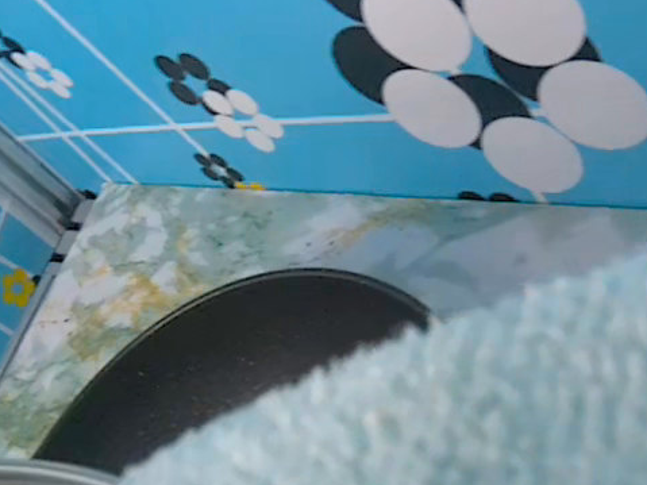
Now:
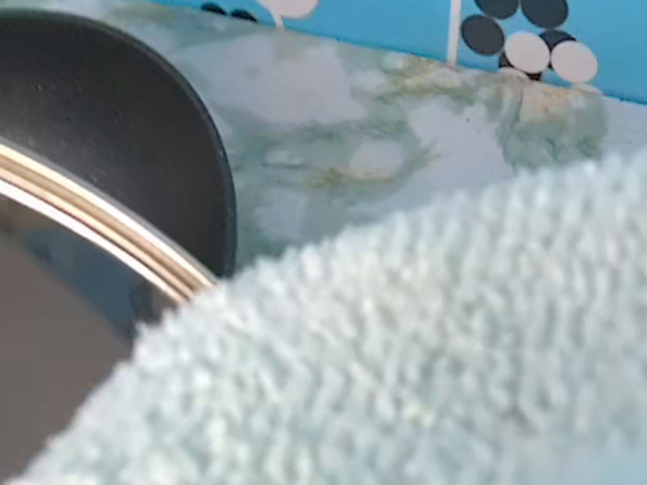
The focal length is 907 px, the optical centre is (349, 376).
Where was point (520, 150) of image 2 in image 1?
out of view
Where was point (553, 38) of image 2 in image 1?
out of view
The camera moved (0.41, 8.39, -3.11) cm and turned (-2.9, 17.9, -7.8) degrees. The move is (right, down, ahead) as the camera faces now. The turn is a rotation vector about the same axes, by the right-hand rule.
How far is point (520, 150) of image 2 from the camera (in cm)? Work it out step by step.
Same point in image 1: out of view, so can't triangulate
Depth ≈ 47.8 cm
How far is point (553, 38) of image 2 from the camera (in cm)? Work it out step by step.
Same point in image 1: out of view, so can't triangulate
Depth ≈ 47.0 cm
